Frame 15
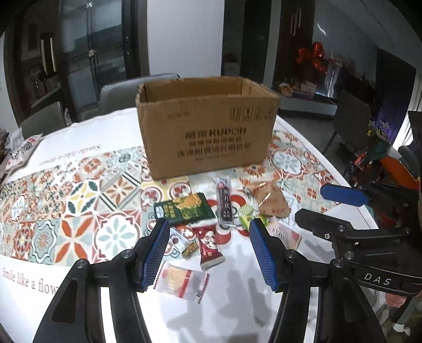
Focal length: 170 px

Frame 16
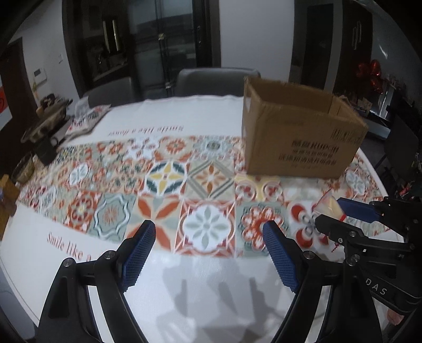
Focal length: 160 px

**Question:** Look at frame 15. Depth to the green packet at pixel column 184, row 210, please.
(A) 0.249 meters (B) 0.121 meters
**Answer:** A

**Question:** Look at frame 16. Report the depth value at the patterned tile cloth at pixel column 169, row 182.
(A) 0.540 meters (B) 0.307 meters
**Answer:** B

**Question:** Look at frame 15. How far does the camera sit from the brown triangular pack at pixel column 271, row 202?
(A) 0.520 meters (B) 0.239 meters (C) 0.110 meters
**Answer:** B

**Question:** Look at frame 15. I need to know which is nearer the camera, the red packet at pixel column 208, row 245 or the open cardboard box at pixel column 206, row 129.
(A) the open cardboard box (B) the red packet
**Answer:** B

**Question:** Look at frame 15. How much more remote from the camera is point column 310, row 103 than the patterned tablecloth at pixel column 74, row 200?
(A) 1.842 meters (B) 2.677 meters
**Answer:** A

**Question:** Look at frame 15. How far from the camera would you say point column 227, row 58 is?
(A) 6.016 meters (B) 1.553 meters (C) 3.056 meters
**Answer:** C

